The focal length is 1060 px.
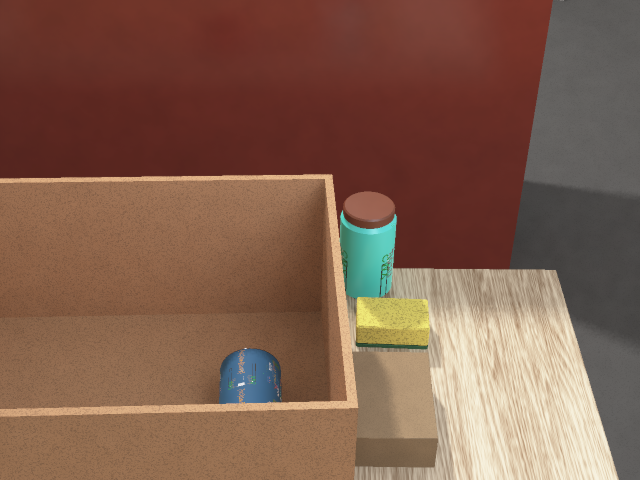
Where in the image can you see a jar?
(367,244)

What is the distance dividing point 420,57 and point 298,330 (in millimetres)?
515

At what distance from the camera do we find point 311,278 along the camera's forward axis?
141.1 centimetres

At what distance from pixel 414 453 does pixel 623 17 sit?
285.9 cm

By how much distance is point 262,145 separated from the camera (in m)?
1.764

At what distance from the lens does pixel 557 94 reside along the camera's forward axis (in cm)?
326.4

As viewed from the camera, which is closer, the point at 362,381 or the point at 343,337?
the point at 343,337

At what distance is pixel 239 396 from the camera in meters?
1.216

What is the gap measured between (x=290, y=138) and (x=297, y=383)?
54.6cm

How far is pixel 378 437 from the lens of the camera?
3.951ft

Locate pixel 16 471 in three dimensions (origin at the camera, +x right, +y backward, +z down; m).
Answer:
(-0.295, -1.034, 0.225)

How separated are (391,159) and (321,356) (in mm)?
511

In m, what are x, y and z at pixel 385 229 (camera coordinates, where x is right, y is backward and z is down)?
(0.086, -1.402, -0.014)

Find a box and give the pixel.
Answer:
[394, 410]

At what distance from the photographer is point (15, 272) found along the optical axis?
1379 mm

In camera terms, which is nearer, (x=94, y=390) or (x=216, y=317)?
(x=94, y=390)

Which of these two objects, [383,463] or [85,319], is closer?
[383,463]

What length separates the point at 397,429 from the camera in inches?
47.82

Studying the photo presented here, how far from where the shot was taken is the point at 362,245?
4.621 feet
